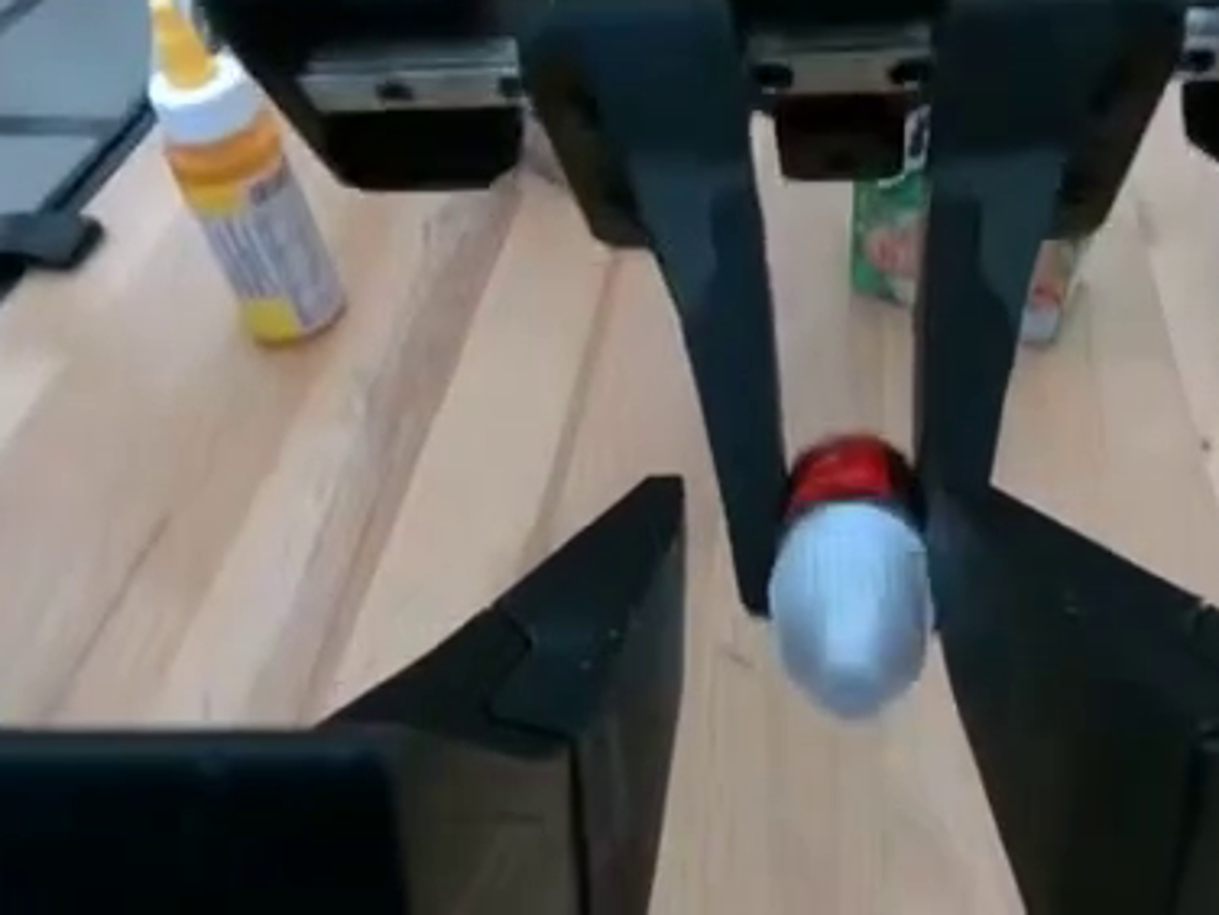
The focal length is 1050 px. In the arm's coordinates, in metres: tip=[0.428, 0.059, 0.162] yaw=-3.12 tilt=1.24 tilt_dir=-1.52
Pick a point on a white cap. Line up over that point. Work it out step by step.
White cap: at (851, 608)
Where the gripper would land: below the image
Error right in the image ≈ 0.004 m
Error up in the image ≈ -0.003 m
Image right, in the arm's axes = (cos(yaw), sin(yaw)) = (cos(-3.12), sin(-3.12)) = (-1.000, -0.022)
Image up, in the arm's axes = (-sin(yaw), cos(yaw)) = (0.022, -1.000)
Move = error right * image right + error up * image up = 0.004 * (-1.000, -0.022) + (-0.003) * (0.022, -1.000) = (-0.004, 0.003) m
New position = tip + move = (0.428, 0.059) + (-0.004, 0.003) = (0.424, 0.062) m
Distance to move = sqrt((-0.004)^2 + 0.003^2) = 0.005 m
Already lined up (within 0.02 m)? 0.005 < 0.02, so yes
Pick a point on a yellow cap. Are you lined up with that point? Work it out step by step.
Yellow cap: at (173, 37)
Where the gripper would land: below the image
Error right in the image ≈ -0.167 m
Error up in the image ≈ 0.214 m
Image right, in the arm's axes = (cos(yaw), sin(yaw)) = (cos(-3.12), sin(-3.12)) = (-1.000, -0.022)
Image up, in the arm's axes = (-sin(yaw), cos(yaw)) = (0.022, -1.000)
Move = error right * image right + error up * image up = -0.167 * (-1.000, -0.022) + 0.214 * (0.022, -1.000) = (0.172, -0.210) m
New position = tip + move = (0.428, 0.059) + (0.172, -0.210) = (0.600, -0.151) m
Distance to move = sqrt(0.172^2 + (-0.210)^2) = 0.271 m
Lined up (within 0.02 m)? 0.271 >= 0.02, so no
